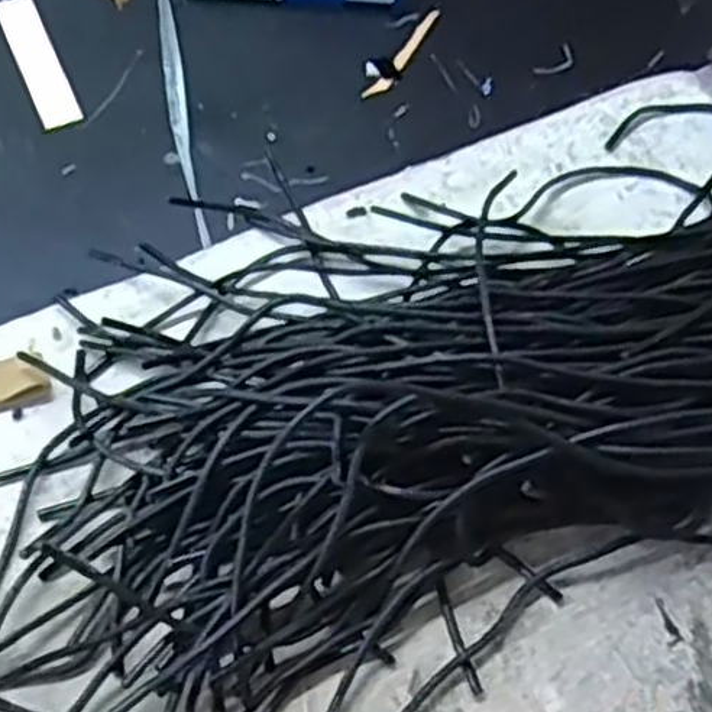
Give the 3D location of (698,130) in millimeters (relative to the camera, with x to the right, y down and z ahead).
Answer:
(135, -89, 417)

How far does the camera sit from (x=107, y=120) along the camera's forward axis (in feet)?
1.41

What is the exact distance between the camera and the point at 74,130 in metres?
0.42

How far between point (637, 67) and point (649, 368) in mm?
231

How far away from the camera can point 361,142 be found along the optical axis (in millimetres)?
436

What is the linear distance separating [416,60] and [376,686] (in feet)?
0.98

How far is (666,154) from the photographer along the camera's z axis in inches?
16.13

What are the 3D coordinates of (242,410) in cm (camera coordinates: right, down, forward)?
(-3.3, 1.6, 29.1)

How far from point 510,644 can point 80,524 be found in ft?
0.42

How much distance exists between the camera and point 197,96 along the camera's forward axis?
0.44 meters

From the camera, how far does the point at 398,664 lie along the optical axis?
0.28m

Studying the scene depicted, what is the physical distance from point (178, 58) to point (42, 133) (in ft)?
0.24

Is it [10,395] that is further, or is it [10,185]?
[10,185]

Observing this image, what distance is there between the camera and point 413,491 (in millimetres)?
278

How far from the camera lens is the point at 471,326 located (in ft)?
1.00

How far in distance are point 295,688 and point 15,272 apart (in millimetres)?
201

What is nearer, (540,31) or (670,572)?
(670,572)

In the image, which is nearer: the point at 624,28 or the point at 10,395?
the point at 10,395

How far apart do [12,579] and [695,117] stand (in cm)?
31.6

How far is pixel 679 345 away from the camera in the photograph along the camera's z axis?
313 mm

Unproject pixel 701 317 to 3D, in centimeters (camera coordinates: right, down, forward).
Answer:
(10.6, -1.1, 32.1)

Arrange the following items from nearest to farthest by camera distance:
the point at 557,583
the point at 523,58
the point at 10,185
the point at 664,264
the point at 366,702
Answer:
the point at 366,702
the point at 557,583
the point at 664,264
the point at 10,185
the point at 523,58

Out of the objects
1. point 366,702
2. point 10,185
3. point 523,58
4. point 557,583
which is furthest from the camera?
point 523,58
